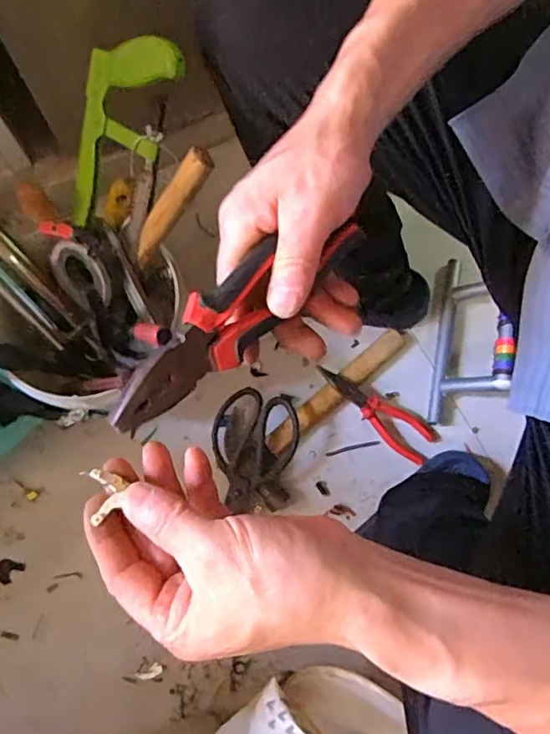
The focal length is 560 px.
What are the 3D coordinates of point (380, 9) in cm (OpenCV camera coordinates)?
(6.0, -20.3, 31.7)

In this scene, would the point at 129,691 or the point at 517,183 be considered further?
the point at 129,691

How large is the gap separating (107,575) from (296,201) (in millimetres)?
214

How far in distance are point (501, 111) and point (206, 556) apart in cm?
37.5

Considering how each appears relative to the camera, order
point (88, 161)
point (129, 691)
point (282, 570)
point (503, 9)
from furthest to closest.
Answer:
point (129, 691) → point (88, 161) → point (503, 9) → point (282, 570)

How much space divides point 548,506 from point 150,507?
2.005 ft

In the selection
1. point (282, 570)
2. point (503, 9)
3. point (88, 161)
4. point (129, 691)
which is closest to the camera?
point (282, 570)

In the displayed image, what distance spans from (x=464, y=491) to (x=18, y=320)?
1.996 feet

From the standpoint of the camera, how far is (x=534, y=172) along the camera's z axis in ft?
1.42

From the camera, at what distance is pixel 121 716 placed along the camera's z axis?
2.266 ft

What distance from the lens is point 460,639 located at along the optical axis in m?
0.25

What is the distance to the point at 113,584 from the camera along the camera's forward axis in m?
0.28

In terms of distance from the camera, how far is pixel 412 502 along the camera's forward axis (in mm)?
762

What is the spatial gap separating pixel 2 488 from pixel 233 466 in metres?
0.32

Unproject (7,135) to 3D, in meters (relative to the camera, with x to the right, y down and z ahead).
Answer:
(-0.349, -0.302, 0.730)

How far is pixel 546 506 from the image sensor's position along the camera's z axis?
71.6 centimetres

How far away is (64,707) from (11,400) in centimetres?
38.6

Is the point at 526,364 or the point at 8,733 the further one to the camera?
the point at 8,733

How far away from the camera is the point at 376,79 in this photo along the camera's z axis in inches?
12.37

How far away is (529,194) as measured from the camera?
0.44m

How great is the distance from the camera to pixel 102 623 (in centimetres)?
71.4

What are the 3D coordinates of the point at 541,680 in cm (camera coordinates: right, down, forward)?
(11.8, 14.0, 24.8)

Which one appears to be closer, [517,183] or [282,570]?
[282,570]
